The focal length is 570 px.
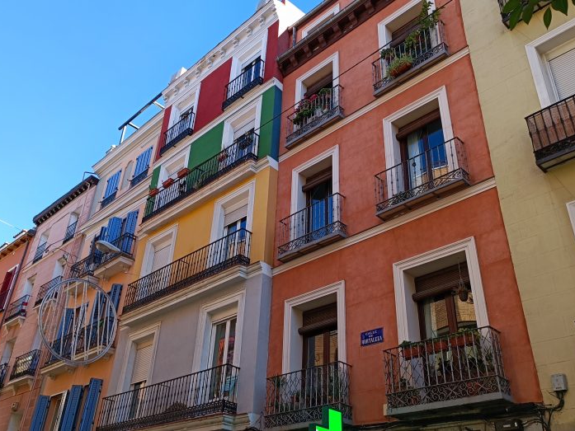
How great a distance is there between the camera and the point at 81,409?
16.9 m

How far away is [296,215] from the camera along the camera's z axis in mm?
13766

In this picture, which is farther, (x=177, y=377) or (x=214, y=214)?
(x=214, y=214)

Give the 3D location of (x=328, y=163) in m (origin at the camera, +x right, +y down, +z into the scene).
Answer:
(1.01, -1.27, 14.10)

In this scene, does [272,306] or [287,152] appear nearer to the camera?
[272,306]

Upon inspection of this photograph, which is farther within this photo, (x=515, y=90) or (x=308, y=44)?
(x=308, y=44)

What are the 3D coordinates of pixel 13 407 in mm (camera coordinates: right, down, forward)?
(-9944, 6977, 20472)

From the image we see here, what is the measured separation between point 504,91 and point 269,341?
273 inches

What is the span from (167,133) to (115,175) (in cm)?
466

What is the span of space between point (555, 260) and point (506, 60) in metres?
4.36

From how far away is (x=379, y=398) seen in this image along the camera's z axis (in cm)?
981

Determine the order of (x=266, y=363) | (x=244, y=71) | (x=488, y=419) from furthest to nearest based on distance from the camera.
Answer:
(x=244, y=71) → (x=266, y=363) → (x=488, y=419)

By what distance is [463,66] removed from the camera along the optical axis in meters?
11.9

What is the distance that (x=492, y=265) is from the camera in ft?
30.9

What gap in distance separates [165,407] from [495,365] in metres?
8.05

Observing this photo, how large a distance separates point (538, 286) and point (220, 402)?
6617mm

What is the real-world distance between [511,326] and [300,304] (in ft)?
15.8

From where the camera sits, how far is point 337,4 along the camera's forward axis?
663 inches

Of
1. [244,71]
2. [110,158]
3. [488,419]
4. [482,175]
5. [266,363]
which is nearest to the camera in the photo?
[488,419]

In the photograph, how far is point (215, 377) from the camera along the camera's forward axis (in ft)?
42.1

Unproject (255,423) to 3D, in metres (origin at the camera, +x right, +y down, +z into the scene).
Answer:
(-0.64, 4.12, 11.36)

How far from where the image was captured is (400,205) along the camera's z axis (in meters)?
11.1

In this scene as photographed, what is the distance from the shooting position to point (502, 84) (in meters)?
10.8
